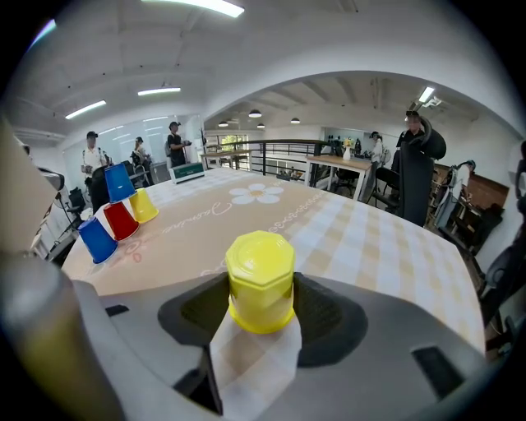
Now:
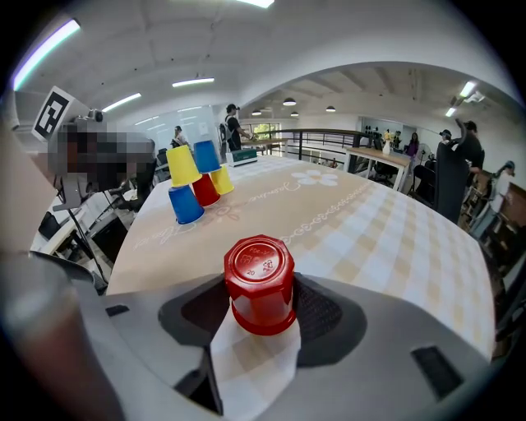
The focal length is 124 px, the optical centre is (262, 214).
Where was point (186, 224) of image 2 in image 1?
[101, 261]
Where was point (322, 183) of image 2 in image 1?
[260, 201]
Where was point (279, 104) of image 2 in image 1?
[246, 115]
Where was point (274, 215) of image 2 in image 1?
[177, 253]
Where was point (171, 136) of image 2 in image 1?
[131, 148]
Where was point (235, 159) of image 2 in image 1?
[177, 176]
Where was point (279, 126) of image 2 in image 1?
[246, 137]
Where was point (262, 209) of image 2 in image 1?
[170, 244]
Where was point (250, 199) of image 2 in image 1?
[165, 229]
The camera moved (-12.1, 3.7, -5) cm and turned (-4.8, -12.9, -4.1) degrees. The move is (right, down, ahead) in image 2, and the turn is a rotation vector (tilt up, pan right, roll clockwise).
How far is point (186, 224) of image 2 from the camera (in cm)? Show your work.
Match in image 1: (101, 261)
Lens distortion: too large to triangulate
Depth by eye ≈ 25.4 cm
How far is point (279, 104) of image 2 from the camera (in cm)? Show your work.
Match in image 1: (246, 115)
Lens distortion: too large to triangulate
Depth by eye ≈ 420.7 cm
